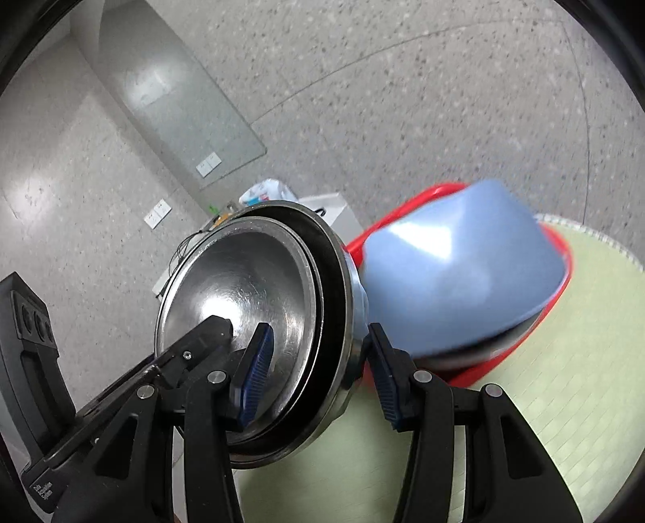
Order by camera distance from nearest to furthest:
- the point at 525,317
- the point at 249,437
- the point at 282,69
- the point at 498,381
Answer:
the point at 249,437
the point at 525,317
the point at 498,381
the point at 282,69

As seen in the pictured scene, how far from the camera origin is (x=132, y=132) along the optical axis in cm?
100.3

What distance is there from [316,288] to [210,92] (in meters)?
0.79

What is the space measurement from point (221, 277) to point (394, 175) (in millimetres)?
502

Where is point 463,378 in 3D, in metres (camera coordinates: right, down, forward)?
(0.105, 0.085, 0.147)

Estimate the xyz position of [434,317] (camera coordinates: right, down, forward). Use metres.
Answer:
(0.082, 0.041, 0.165)

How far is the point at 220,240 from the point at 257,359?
0.303 ft

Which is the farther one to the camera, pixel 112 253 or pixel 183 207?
pixel 183 207

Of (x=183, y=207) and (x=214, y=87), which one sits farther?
(x=183, y=207)

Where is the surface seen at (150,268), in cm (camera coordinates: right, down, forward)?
(-102.2, 3.8, 121.7)

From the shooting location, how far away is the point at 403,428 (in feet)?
0.20

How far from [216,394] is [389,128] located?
52.5 cm

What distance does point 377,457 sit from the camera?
18.4 centimetres

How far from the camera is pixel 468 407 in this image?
0.06 m

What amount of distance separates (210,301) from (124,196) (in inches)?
57.05

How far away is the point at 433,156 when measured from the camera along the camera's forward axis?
442 mm

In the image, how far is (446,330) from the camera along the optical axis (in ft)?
0.51

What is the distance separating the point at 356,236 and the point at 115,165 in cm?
139.5

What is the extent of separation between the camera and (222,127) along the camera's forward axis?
2.277ft

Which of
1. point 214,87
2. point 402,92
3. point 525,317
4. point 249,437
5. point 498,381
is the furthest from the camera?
point 214,87

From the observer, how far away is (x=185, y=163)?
104.6cm

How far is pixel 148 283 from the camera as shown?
121.5cm
